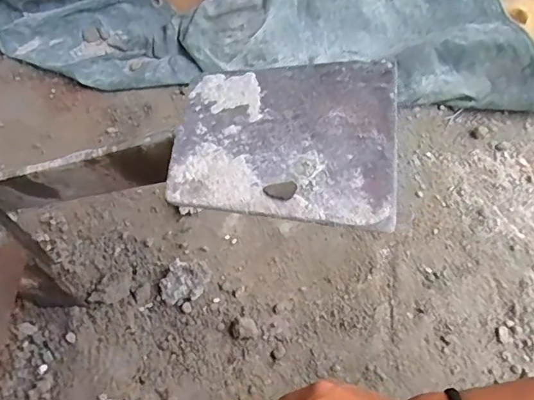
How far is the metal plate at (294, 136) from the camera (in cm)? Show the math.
Edges: (172, 146), (397, 146)
True size ≈ 15.3 cm
Size in the image = 397 - 172 = 225 px
Focal length ≈ 490 px
Distance = focal length * true size / size in the image = 490 * 15.3 / 225 = 33.3 cm
